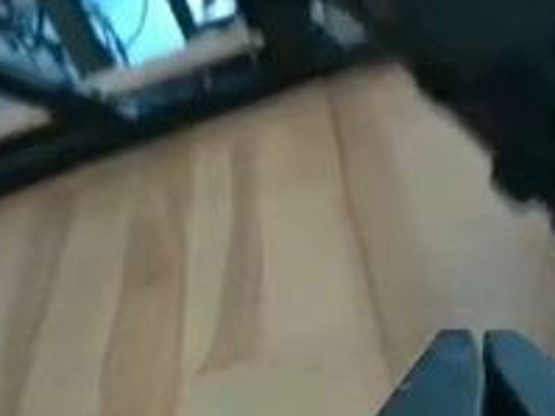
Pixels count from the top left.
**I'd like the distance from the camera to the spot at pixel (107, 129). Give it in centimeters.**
approx. 67.9 centimeters

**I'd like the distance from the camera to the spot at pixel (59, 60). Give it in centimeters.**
approx. 185.6 centimeters

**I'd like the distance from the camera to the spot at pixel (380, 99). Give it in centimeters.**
approx. 60.6 centimeters

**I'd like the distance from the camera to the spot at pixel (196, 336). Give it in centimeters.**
approx. 46.4 centimeters

